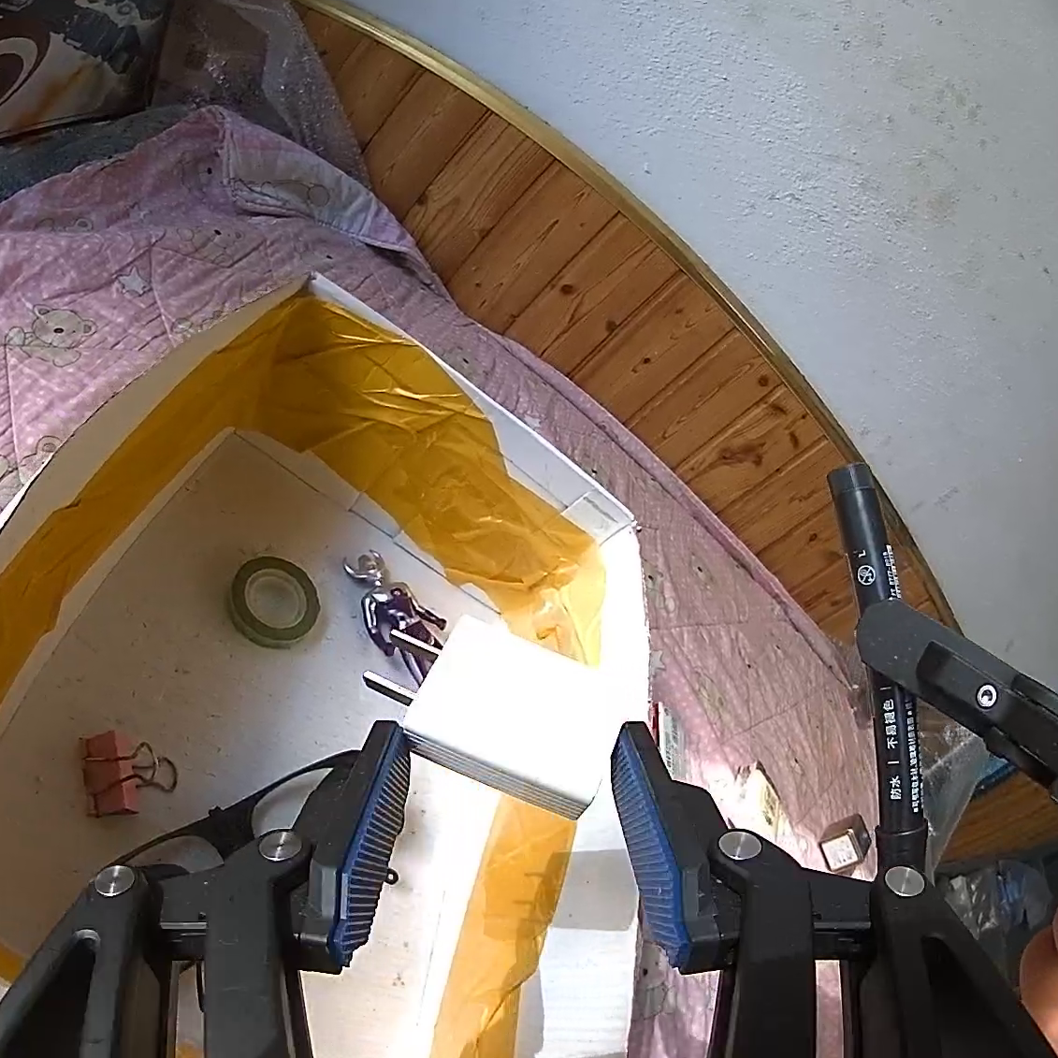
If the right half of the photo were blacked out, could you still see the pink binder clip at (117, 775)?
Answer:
Yes
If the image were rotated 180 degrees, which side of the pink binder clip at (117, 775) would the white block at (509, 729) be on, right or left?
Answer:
Left
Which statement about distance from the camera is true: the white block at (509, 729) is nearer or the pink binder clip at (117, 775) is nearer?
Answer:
The white block is nearer
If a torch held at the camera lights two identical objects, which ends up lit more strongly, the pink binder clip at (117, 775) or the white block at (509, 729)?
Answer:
The white block
